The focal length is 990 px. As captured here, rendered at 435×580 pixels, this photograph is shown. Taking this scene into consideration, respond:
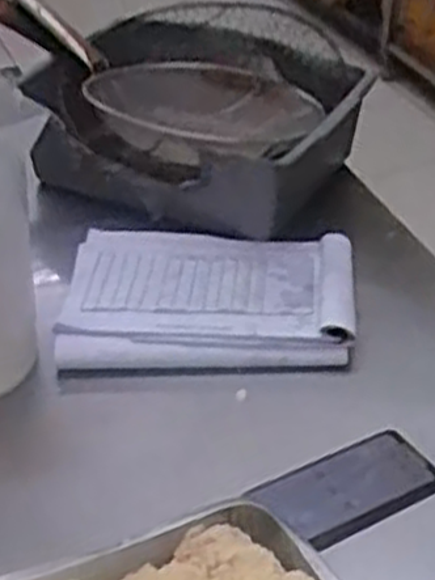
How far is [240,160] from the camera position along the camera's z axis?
118.7cm

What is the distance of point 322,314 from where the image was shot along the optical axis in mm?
1060

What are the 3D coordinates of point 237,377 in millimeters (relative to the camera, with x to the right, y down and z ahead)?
(21, 89, 1005)

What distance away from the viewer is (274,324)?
1.05 meters

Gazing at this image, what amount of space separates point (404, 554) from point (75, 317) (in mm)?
443

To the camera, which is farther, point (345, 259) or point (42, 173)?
point (42, 173)

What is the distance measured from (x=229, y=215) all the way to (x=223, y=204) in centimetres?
2.2

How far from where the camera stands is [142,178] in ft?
4.06

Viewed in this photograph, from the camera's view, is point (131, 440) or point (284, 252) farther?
point (284, 252)

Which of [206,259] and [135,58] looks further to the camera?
[135,58]

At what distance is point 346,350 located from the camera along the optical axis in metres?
1.01

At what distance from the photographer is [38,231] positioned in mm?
1253

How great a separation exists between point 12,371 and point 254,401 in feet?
0.81

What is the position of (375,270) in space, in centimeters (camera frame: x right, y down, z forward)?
(18.0, -2.2, 113.5)

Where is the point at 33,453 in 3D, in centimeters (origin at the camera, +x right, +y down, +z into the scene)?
(-17.8, 15.7, 94.1)

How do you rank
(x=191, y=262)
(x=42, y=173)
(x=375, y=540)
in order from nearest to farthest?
(x=375, y=540), (x=191, y=262), (x=42, y=173)

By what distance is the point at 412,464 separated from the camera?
88.5cm

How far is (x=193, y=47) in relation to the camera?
143.0 cm

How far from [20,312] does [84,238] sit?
0.843 ft

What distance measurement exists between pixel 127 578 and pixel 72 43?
837mm

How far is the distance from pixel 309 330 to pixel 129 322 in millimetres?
192

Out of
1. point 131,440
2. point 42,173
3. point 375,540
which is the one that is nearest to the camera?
point 375,540

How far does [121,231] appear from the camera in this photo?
1.25 meters
